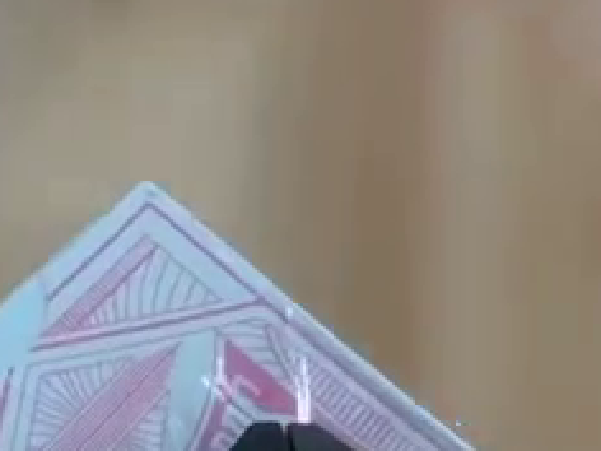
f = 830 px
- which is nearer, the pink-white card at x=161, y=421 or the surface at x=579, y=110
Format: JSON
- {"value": "pink-white card at x=161, y=421"}
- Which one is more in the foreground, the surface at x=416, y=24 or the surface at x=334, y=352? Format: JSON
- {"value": "surface at x=334, y=352"}
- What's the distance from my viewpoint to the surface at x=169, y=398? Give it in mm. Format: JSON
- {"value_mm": 108}
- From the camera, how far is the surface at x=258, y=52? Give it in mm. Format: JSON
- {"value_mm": 149}
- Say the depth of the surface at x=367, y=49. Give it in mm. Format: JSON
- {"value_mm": 156}
